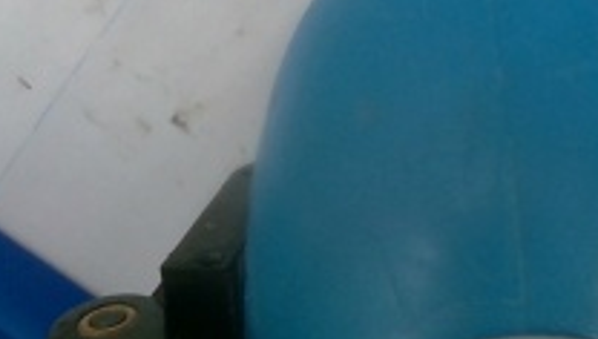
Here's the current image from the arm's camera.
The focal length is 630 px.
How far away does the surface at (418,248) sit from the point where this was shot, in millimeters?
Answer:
Maybe 68 millimeters.
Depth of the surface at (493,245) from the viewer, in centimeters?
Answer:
6.6 centimeters from the camera.
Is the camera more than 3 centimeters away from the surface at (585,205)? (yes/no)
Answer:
Yes.
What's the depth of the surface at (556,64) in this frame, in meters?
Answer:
0.073 meters, roughly.
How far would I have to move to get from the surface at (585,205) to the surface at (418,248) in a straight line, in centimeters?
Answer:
~1.9 centimeters
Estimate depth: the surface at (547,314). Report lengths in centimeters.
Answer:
I'd say 6.2 centimeters.
